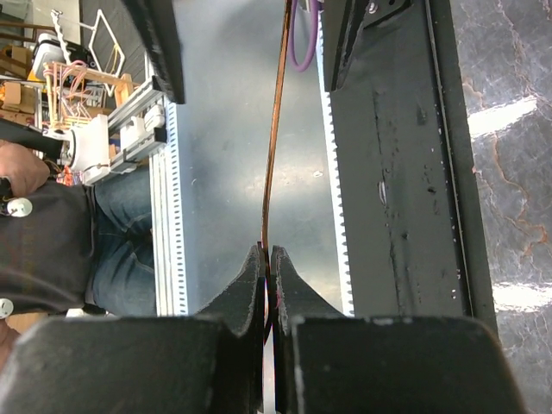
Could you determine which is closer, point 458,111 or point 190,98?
point 458,111

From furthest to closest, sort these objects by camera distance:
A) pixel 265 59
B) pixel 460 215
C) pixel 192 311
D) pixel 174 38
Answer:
pixel 192 311, pixel 265 59, pixel 460 215, pixel 174 38

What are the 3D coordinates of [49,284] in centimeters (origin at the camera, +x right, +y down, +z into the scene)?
(-60.6, 20.6, 90.0)

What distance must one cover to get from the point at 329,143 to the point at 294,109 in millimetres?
75

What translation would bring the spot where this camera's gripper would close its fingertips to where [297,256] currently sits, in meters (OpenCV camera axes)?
(0.031, 0.042, 0.285)

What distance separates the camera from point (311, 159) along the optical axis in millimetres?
418

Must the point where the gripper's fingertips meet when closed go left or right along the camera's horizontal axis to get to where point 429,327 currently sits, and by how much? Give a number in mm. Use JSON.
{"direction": "right", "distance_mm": 18}

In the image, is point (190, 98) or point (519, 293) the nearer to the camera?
point (519, 293)

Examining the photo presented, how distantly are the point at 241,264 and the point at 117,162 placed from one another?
469 millimetres

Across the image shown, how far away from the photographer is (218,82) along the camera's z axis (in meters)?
0.559

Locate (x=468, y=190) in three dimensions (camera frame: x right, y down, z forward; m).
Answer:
(0.173, -0.016, 0.298)

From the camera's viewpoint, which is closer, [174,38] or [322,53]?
[174,38]

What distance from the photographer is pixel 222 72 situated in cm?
55.3

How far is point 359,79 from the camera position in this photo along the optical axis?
0.371m

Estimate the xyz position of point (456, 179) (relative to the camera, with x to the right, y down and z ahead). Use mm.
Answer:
(166, -26, 305)

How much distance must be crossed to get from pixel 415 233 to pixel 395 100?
0.136m

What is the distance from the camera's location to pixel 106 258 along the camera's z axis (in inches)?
37.29

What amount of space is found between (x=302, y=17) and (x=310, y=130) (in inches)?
5.88

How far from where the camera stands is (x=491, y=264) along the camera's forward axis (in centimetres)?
28.4

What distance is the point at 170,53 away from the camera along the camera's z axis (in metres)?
0.123

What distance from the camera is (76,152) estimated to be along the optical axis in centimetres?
84.7

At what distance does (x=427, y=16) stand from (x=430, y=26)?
0.011 m

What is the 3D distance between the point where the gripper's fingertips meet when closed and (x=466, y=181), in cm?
23.3

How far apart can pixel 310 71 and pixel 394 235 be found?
0.749 ft

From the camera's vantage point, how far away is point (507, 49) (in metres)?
0.276

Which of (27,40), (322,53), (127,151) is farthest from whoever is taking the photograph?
(27,40)

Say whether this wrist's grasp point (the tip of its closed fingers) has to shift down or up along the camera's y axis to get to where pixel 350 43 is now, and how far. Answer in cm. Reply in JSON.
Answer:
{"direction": "up", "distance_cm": 7.8}
